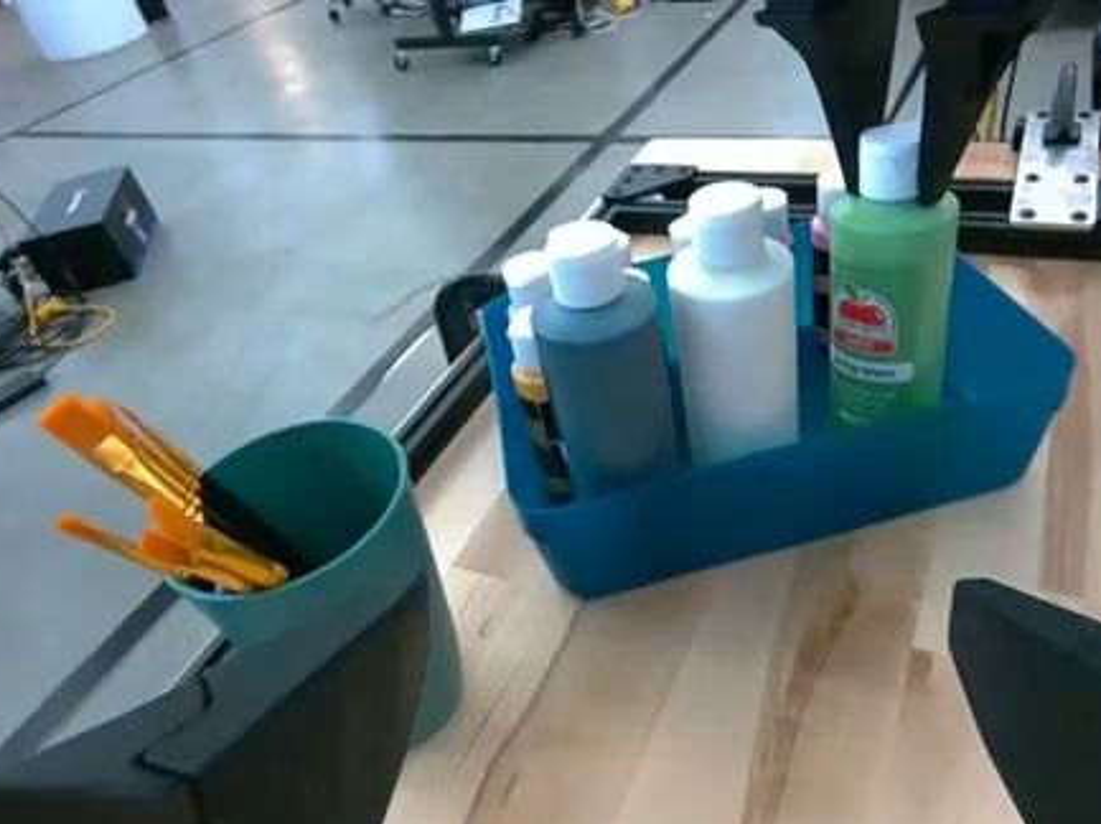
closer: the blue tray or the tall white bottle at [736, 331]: The tall white bottle.
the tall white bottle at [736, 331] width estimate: 4.6 cm.
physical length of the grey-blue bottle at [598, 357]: 10.4 cm.
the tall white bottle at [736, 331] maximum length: 11.1 cm.
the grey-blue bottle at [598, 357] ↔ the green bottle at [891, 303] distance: 12.1 cm.
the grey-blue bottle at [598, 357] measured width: 4.6 cm.
